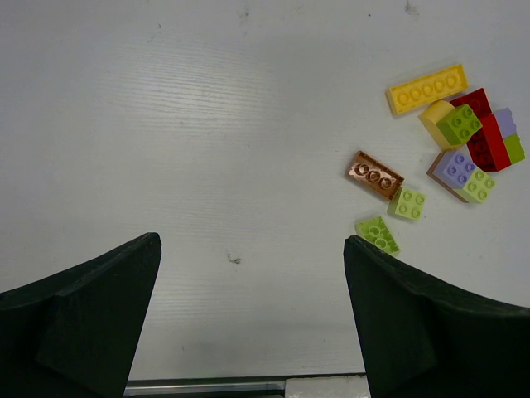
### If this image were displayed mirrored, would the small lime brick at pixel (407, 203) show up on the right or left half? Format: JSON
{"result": "left"}

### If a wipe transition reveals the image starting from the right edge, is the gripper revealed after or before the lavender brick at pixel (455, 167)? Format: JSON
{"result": "after"}

